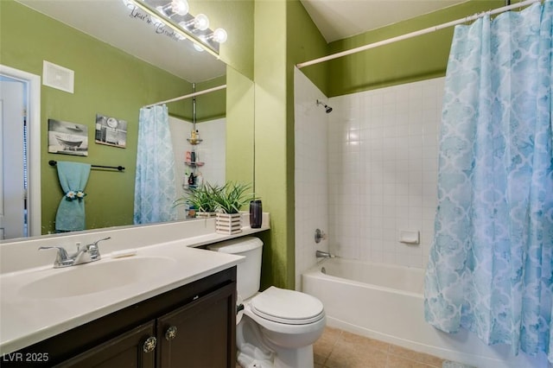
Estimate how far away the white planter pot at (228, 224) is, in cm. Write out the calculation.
Edge pixels: (215, 223), (241, 223)
Actual size ≈ 16.9 cm
Size in pixels = 241 − 215 = 26 px
Focal length ≈ 260 px
Distance = focal length × actual size ÷ size in pixels = 260 × 16.9 ÷ 26 = 169.0 cm
